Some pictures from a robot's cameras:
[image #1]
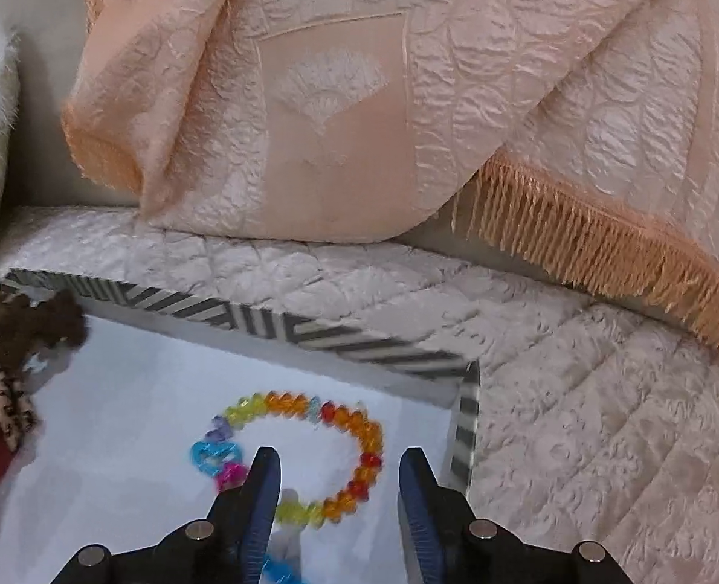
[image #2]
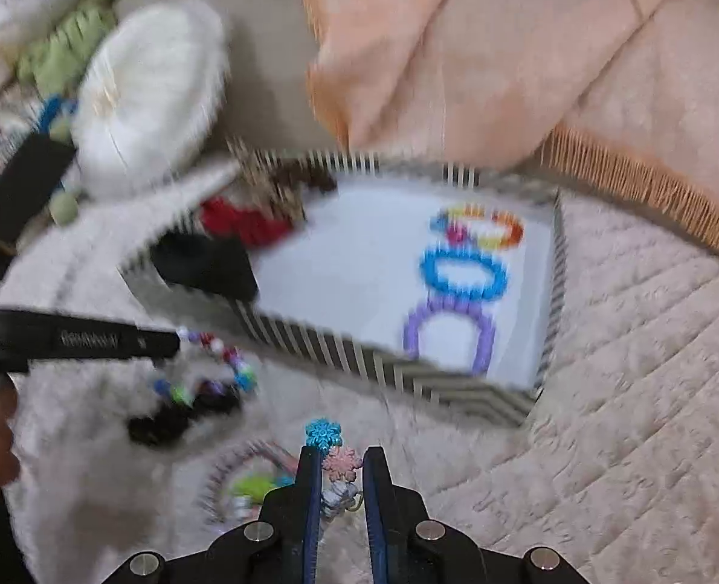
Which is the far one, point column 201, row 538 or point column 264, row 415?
Point column 264, row 415
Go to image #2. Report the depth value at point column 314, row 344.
~20.8 cm
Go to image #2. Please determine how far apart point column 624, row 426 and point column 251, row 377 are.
~23.2 cm
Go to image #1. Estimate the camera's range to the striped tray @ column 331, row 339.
~15.5 cm
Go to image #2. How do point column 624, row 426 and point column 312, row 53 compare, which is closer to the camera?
Point column 624, row 426
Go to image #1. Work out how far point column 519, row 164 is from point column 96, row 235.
~35.3 cm
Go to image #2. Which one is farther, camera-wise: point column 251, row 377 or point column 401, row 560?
Point column 251, row 377
